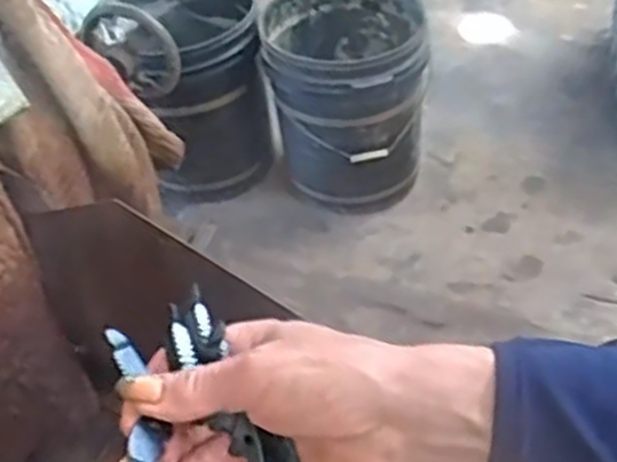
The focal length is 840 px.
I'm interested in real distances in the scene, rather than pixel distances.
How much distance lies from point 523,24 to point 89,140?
207.7cm

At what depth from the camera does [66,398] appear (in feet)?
2.23

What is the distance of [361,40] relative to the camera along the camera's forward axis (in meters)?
2.02

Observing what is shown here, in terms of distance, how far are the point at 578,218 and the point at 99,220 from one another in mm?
1527

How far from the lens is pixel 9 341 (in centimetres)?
62.5

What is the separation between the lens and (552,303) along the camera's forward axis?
5.586 ft

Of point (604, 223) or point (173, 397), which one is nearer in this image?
point (173, 397)

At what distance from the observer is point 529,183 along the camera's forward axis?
201.6cm

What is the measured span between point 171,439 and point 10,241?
27.4cm

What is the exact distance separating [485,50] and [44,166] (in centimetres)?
192.9

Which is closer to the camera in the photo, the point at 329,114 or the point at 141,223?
the point at 141,223

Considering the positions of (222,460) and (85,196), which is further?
(85,196)

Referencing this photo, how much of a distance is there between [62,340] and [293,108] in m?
1.17

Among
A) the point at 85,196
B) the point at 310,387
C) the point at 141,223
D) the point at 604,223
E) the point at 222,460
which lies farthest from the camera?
the point at 604,223

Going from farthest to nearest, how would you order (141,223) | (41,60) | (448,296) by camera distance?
(448,296) → (41,60) → (141,223)

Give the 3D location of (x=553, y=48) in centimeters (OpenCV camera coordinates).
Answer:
(71.6, -53.5, 239.5)

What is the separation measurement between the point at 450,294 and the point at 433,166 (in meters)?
0.44

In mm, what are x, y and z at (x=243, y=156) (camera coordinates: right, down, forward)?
(-154, -180, 1974)

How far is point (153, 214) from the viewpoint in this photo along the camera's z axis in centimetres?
79.4

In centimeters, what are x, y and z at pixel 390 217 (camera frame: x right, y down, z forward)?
(18.9, -3.3, 190.8)

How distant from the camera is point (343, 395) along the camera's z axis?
0.36 meters

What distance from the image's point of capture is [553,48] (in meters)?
2.40

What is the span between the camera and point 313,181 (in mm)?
1947
